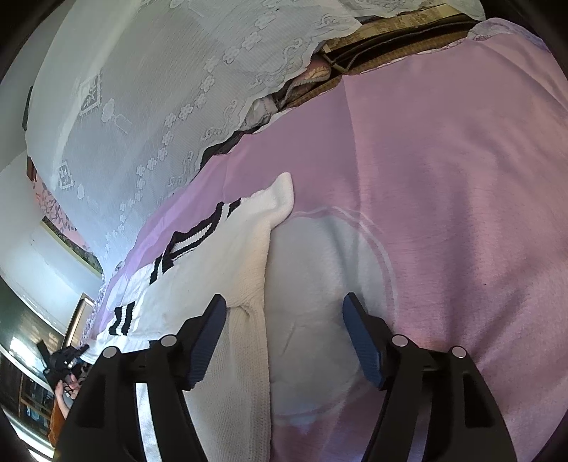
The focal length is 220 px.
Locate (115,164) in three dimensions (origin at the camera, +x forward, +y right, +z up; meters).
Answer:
(0.586, -0.621, 0.284)

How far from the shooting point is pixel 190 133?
0.543 metres

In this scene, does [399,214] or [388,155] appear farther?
[388,155]

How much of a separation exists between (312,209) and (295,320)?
9.6cm

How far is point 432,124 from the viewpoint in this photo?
0.133 meters

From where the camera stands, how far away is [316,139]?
0.797 feet

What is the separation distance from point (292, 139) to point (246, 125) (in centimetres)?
30.9

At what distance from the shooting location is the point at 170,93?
0.450 m

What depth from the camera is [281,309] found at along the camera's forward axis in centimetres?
12.9

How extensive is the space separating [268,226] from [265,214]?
20 millimetres

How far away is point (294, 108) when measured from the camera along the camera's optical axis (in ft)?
1.233

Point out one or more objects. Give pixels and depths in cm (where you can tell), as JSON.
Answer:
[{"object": "sheet", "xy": [319, 284], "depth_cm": 12.6}, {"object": "pink bedsheet", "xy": [443, 178], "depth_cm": 10.7}, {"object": "white lace curtain", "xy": [160, 107]}]

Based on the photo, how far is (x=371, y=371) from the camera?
66 millimetres

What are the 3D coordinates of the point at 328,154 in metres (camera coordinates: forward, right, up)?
(0.212, 0.045, 0.091)

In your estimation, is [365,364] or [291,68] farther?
[291,68]

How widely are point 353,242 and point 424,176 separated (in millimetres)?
67

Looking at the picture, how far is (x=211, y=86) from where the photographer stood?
0.437 metres
